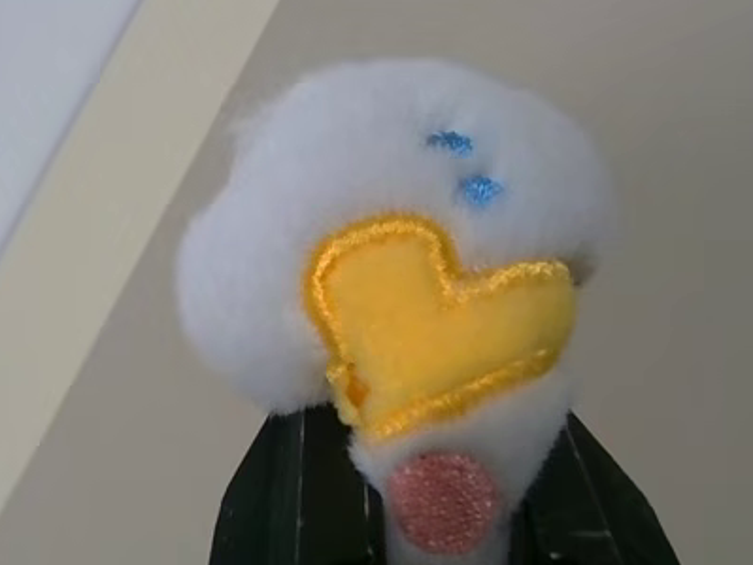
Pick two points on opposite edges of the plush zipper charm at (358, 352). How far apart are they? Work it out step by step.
Real size ≈ 3.8 cm
Edges: (179, 294), (565, 420)
Size in pixels = √((565 - 179)² + (420 - 294)²) = 406 px
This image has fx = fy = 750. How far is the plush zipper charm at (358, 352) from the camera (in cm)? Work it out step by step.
Depth = focal length × real size / size in pixels = 750 × 3.8 / 406 = 7.0 cm
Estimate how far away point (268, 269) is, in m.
0.068
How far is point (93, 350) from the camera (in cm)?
33.5
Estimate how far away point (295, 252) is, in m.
0.067
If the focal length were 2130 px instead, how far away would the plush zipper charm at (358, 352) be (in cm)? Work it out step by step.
Depth = focal length × real size / size in pixels = 2130 × 3.8 / 406 = 19.9 cm
